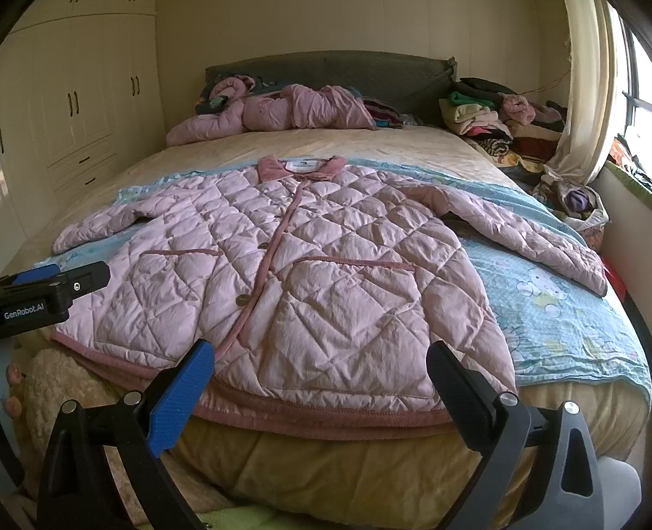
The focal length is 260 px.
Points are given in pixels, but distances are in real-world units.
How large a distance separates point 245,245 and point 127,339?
216 millimetres

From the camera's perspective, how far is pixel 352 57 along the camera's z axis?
161.3 cm

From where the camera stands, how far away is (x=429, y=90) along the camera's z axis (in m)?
1.613

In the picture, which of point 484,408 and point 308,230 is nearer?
point 484,408

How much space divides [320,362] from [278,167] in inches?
23.01

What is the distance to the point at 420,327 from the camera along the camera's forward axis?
232mm

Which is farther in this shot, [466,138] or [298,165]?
[466,138]

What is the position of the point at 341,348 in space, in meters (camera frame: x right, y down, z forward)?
(0.013, 0.072, 0.218)

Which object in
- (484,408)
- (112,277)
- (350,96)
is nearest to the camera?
(484,408)

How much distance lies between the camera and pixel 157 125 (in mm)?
2140

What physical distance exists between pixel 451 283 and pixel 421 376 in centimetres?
12.4

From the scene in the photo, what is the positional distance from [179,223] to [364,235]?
35.2 centimetres

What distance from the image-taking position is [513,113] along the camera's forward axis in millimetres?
1158

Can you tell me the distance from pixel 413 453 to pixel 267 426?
0.431 feet

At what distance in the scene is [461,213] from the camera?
0.414 m

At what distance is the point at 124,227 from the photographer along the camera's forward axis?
0.506m

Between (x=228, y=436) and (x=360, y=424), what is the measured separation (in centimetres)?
12.5

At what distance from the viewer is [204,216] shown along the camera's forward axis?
467 millimetres

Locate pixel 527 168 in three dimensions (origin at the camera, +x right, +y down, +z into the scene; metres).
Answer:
(1.329, -0.639, 1.262)

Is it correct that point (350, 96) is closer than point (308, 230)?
No

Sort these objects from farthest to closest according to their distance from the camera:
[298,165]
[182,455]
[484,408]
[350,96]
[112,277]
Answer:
1. [350,96]
2. [298,165]
3. [112,277]
4. [182,455]
5. [484,408]

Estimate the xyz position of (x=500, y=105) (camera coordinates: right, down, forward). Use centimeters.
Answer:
(117.9, -108.1, 122.4)

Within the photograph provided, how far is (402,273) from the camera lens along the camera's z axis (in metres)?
0.293
